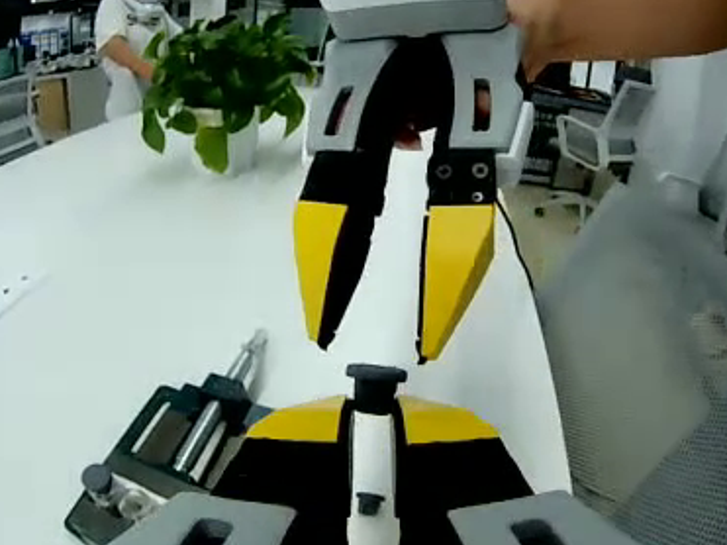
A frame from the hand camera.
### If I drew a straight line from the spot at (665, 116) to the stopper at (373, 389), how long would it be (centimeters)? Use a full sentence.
Measured in 3D, the distance from the spot at (665, 116) to the stopper at (373, 389) is 291.2 cm.

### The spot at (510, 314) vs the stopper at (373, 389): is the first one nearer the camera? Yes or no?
No

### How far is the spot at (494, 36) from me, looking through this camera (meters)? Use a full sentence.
Along the camera's viewing axis, the spot at (494, 36) is 0.140 m out.

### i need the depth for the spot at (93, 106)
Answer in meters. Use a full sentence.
In camera coordinates, the spot at (93, 106) has a depth of 3.704 m.

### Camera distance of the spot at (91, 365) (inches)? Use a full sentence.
The camera sees the spot at (91, 365) at a depth of 12.2 in.

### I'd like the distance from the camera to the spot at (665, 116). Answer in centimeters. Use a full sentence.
The range from the camera to the spot at (665, 116) is 202.7 cm.

